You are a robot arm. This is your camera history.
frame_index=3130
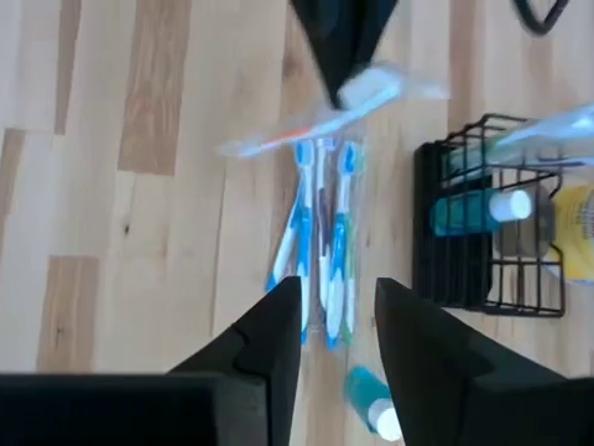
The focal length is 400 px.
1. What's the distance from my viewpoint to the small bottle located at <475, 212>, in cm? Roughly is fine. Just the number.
33
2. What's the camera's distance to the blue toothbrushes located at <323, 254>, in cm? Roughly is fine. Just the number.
35
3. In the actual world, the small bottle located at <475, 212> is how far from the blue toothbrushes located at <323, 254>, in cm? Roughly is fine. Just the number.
13
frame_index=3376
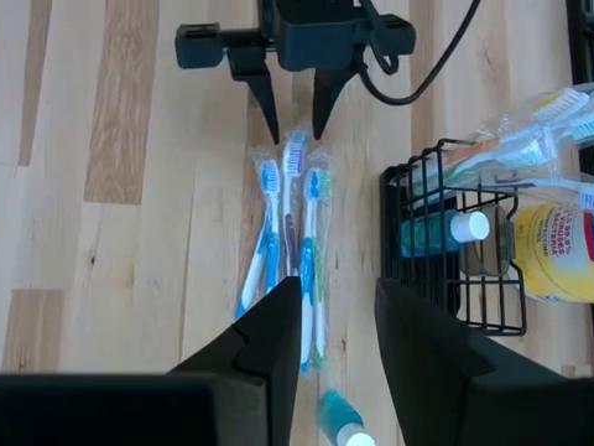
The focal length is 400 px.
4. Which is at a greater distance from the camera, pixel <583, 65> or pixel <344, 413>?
pixel <583, 65>
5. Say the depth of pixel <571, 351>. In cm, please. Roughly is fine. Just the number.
44
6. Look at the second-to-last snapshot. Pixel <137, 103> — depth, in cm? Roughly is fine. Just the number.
35
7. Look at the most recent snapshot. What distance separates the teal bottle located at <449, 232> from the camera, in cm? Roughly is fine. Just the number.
33
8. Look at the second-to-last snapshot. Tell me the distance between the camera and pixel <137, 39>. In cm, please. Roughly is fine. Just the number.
35
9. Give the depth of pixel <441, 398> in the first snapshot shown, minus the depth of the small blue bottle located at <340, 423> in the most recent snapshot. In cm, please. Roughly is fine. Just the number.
-23
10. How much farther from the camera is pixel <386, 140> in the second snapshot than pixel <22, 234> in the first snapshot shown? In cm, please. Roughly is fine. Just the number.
10
